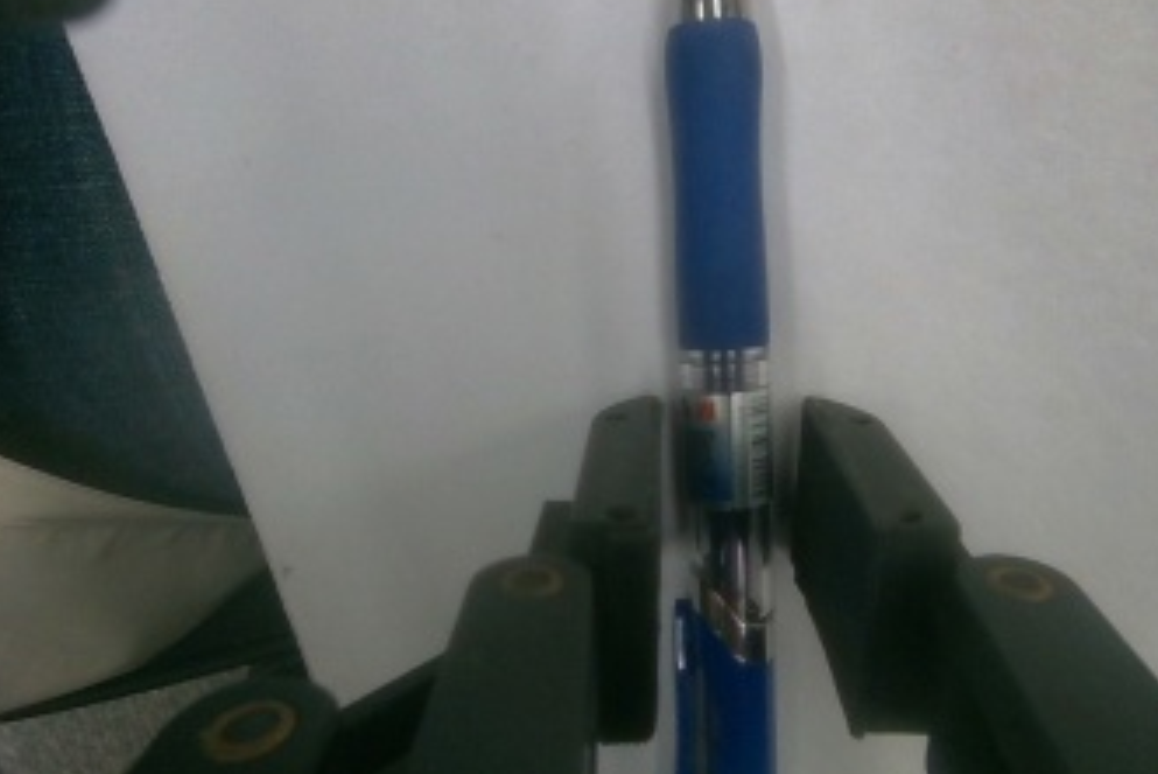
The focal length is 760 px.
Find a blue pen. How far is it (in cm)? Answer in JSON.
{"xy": [725, 674], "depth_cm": 9.0}
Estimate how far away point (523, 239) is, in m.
0.103
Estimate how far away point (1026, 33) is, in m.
0.097
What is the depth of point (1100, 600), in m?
0.115
